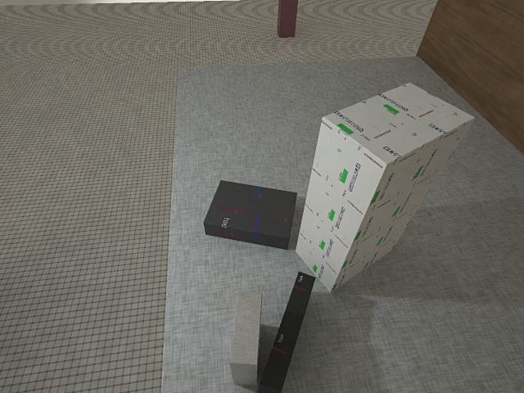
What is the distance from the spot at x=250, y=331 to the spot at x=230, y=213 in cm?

Approx. 21 cm.

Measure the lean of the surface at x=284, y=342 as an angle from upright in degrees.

Approx. 90 deg.

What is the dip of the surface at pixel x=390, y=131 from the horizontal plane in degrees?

Approx. 0 deg.

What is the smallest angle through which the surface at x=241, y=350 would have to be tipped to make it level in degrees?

Approx. 0 deg.

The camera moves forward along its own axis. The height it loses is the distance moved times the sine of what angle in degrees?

Approx. 49 deg.

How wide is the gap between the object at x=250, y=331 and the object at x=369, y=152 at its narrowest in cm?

Approx. 11 cm.

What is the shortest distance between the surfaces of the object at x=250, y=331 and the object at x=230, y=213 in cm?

Approx. 12 cm.

